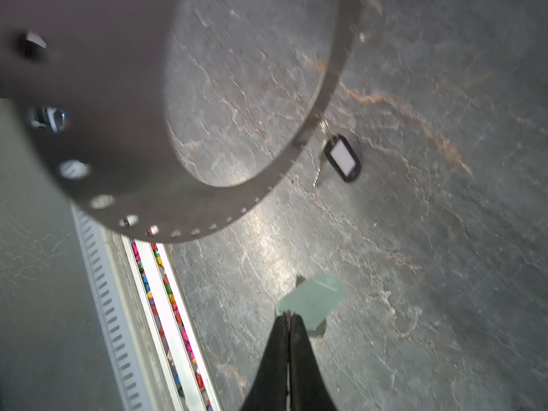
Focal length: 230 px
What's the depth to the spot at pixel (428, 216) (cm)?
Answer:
approximately 18.4 cm
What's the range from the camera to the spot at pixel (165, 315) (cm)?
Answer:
approximately 28.5 cm
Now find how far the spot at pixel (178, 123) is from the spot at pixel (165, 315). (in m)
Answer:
approximately 0.217 m
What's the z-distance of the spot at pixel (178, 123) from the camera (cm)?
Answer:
approximately 28.7 cm
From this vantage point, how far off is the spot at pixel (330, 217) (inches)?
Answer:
approximately 8.4 in
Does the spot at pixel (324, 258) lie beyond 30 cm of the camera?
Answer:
no
